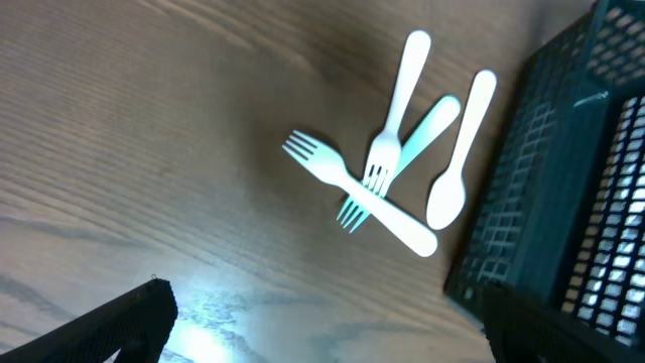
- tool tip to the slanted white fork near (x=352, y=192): 7.4 inches
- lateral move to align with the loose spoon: 4.9 inches to the right
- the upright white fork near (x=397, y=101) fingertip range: 9.3 inches
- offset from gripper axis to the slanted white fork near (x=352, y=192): 0.9 inches to the right, then 2.3 inches down
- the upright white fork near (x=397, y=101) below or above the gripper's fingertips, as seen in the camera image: above
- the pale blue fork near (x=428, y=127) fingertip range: 9.4 inches
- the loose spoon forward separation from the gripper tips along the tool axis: 8.5 inches
